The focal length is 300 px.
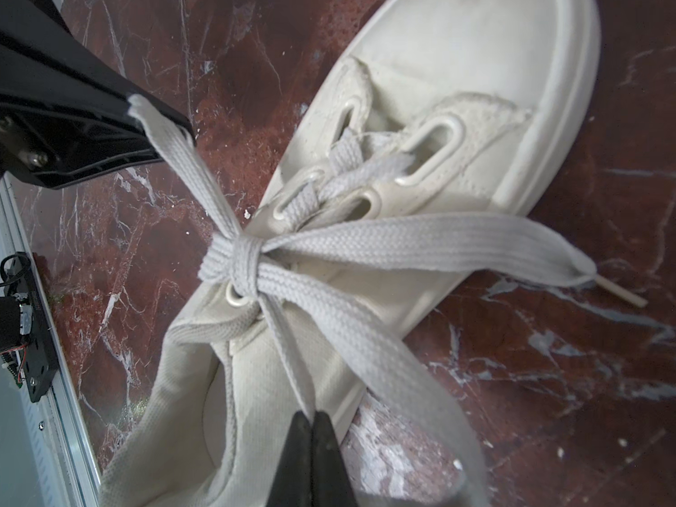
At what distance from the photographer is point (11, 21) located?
0.317 feet

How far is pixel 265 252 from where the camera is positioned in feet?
0.314

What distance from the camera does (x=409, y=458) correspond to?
147mm

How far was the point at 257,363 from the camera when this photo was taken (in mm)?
96

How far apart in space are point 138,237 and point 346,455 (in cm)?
24.4

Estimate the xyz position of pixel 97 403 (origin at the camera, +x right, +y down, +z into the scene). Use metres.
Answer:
(-0.243, 0.141, 0.283)

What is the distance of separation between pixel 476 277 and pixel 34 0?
0.228 m

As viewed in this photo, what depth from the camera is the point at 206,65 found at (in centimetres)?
23.2

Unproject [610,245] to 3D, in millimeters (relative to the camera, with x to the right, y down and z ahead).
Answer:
(97, -3, 120)

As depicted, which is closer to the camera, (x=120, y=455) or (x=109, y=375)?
(x=120, y=455)

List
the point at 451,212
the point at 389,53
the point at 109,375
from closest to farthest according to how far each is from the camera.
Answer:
the point at 451,212 < the point at 389,53 < the point at 109,375

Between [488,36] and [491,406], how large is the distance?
127mm

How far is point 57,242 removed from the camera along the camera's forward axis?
352mm

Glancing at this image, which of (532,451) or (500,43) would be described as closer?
(500,43)

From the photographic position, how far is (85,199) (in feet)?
1.051

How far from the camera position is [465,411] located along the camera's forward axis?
0.138m

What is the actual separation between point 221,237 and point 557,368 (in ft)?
0.440

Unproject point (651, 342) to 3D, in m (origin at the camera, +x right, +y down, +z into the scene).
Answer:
(0.104, 0.028, 0.115)

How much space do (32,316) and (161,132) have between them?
414mm

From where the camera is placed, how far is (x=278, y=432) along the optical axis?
0.100 meters

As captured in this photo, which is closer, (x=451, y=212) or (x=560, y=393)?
(x=451, y=212)

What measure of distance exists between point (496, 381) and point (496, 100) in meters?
0.101

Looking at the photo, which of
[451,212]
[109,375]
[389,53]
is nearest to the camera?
[451,212]
